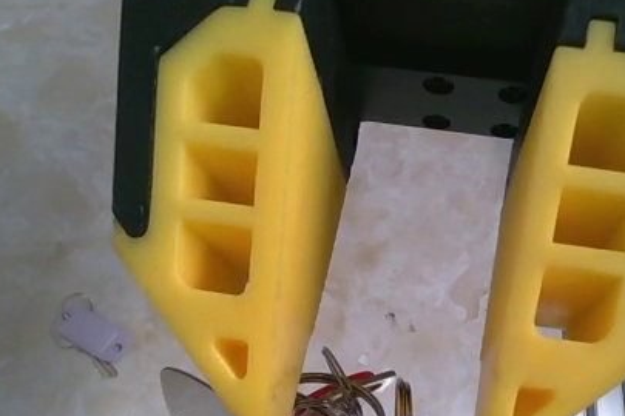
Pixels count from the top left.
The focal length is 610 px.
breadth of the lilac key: 0.9 inches
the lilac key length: 1.9 inches
